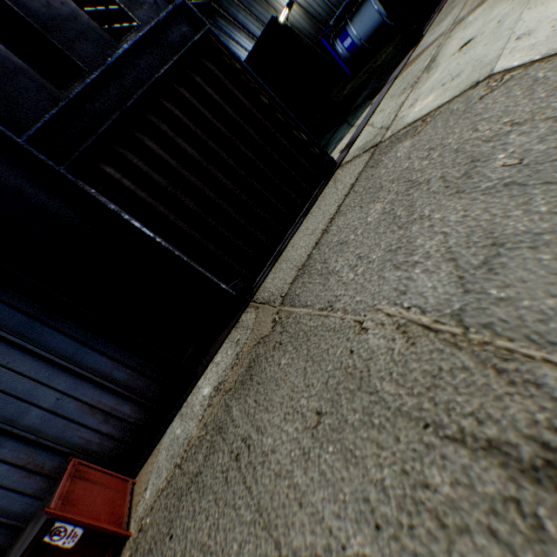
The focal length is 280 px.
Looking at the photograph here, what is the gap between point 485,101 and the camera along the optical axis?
396cm

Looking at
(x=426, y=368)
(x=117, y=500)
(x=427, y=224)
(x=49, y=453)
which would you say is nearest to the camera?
(x=426, y=368)

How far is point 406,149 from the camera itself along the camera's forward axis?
4.96m

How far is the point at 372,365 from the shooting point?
261cm

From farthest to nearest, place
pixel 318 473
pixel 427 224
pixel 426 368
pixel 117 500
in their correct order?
1. pixel 117 500
2. pixel 427 224
3. pixel 318 473
4. pixel 426 368

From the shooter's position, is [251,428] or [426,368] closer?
[426,368]

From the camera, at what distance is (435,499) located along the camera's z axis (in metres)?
1.65

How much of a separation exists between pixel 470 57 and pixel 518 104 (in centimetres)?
260

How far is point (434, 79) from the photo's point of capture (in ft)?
19.7

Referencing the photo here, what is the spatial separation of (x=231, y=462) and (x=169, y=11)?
335 inches

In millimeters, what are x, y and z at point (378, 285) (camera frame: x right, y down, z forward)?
(1164, 86, 3252)

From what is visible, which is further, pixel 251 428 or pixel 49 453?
pixel 49 453

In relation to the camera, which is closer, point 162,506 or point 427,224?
point 427,224

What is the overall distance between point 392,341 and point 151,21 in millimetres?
7762

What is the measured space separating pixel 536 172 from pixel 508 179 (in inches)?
8.6

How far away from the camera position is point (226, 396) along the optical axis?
14.8ft

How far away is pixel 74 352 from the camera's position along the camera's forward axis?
5285 millimetres

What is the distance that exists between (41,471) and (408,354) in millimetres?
6651

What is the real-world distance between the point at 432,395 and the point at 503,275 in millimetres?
1270

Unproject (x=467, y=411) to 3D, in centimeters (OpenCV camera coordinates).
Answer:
(122, 86, 179)

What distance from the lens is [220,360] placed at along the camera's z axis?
222 inches

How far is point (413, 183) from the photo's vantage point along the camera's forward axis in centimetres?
404

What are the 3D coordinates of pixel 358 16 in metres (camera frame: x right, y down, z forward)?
(4.35, -14.34, 15.22)
